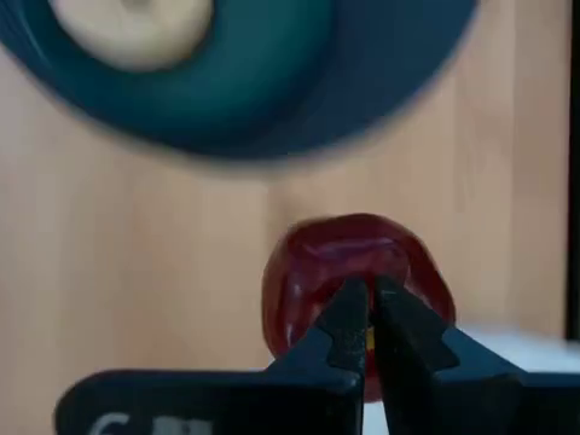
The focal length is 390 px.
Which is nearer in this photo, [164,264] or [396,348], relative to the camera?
[396,348]

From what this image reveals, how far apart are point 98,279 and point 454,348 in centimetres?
28.0

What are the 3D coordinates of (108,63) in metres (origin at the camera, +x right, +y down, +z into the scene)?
(-0.119, -0.102, 0.271)

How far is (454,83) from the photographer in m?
0.290

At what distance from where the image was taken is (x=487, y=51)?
0.290m

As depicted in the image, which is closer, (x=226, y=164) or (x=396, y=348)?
(x=396, y=348)

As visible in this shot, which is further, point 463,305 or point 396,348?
point 463,305

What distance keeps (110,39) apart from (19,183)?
11.8cm

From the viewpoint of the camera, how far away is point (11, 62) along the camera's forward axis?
0.286 metres

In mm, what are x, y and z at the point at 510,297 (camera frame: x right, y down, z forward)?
(177, 64, 295)

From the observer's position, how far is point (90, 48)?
10.53 inches

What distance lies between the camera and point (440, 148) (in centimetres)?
29.1

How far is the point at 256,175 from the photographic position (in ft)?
0.951

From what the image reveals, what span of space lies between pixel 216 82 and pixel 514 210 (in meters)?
0.244

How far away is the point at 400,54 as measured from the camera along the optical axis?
0.925 feet

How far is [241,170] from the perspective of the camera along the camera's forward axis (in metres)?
0.290

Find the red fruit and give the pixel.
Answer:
[341,250]

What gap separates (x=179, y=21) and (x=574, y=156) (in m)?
0.313
